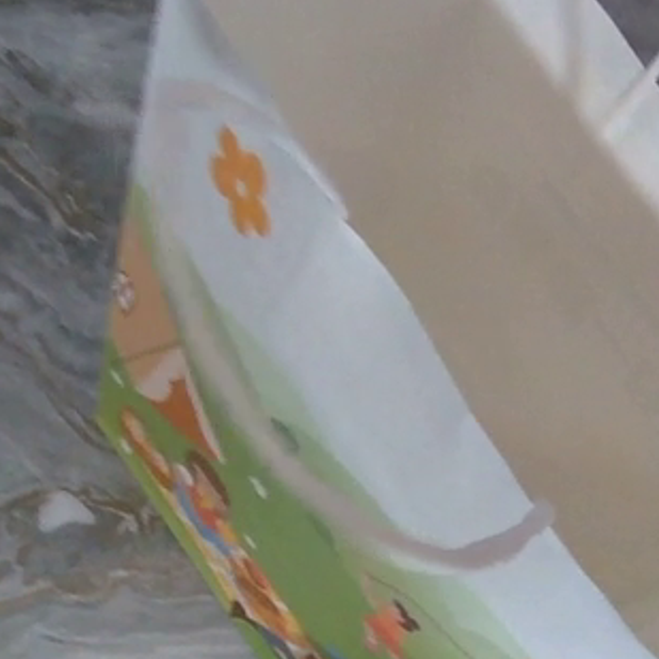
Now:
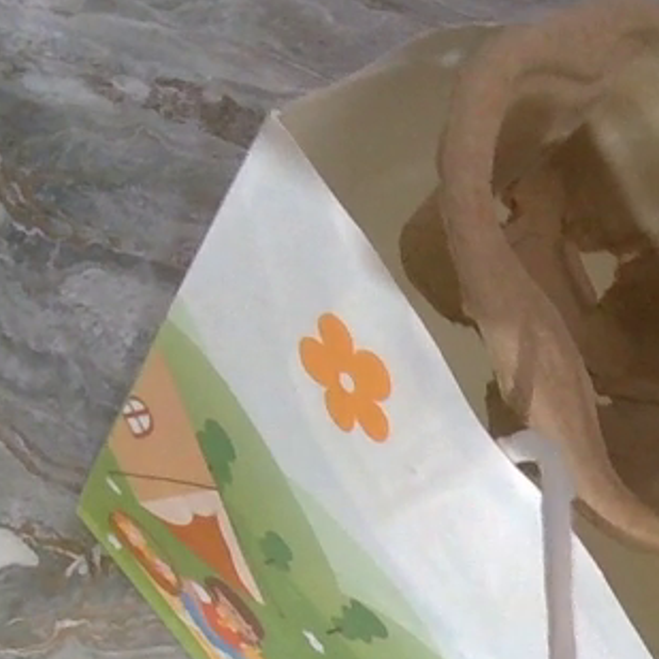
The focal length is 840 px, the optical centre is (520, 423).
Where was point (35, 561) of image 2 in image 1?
[91, 520]
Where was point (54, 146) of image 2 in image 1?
[103, 161]
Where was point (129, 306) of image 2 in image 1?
hidden
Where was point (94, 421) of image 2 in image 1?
hidden
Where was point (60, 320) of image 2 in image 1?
hidden
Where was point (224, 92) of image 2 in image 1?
hidden
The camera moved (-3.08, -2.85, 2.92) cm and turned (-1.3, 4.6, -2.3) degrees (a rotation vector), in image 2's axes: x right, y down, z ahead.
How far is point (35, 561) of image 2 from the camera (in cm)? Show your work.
Match in image 1: (91, 520)
Lens distortion: small
Without the rotation = (91, 520) rotated by (1.3, -4.6, 2.3) degrees = (0, 485)
Parallax in y = 485 - 561 = -76 px
Pixels from centre = 485 - 423 = 62 px
Depth = (focal length * move down - pixels from centre * move ahead) / parallax = (840 * (-2.85) - 62 * 2.92) / (-76) = (-2394 - 181.04) / (-76) = -2575.04 / (-76) = 33.9 cm
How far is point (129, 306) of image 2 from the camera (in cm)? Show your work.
Match in image 1: hidden, so can't triangulate
Estimated depth ~ 38.0 cm
